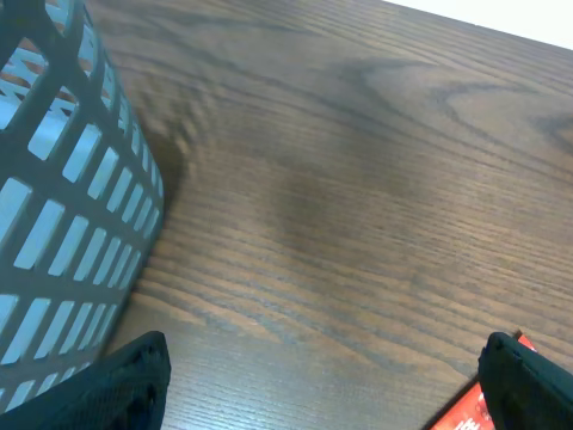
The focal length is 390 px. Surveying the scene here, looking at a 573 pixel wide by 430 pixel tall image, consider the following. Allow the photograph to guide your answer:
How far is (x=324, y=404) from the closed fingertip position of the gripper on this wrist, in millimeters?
221

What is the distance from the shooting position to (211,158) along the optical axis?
34.6 cm

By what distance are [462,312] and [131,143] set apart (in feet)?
0.887

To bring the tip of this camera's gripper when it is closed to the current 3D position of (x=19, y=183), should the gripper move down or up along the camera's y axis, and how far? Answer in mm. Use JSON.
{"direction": "up", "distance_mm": 45}

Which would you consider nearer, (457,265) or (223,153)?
(457,265)

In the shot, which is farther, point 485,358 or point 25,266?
point 25,266

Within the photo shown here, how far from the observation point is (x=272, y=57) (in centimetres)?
37.7

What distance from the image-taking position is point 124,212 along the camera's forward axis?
8.91 inches

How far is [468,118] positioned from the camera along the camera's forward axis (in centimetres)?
35.7

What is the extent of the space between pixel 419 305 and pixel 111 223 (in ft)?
0.760

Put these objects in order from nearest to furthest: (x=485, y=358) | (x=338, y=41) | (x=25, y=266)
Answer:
(x=485, y=358) → (x=25, y=266) → (x=338, y=41)

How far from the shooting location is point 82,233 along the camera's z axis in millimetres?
187

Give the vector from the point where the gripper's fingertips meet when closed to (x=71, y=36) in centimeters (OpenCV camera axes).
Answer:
(-8.2, -9.5, 4.4)

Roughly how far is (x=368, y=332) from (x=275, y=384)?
8.1cm

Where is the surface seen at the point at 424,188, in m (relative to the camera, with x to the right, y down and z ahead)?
(0.124, -0.024, 0.337)

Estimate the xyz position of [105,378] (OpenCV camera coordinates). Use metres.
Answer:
(-0.032, 0.029, 0.073)

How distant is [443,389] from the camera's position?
28.8 cm

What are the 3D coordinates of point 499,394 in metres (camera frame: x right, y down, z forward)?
(0.048, 0.041, 0.082)

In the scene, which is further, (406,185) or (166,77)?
(166,77)

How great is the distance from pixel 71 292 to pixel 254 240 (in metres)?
0.152

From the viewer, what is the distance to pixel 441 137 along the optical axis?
35.2cm

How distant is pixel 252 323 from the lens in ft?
1.001

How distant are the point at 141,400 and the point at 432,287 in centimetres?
27.4

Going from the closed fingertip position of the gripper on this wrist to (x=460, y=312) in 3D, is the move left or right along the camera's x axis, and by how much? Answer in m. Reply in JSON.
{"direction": "right", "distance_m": 0.134}

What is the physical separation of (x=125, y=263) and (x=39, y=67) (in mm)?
145

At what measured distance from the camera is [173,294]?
31.2 centimetres

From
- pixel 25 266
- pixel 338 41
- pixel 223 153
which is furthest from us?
pixel 338 41
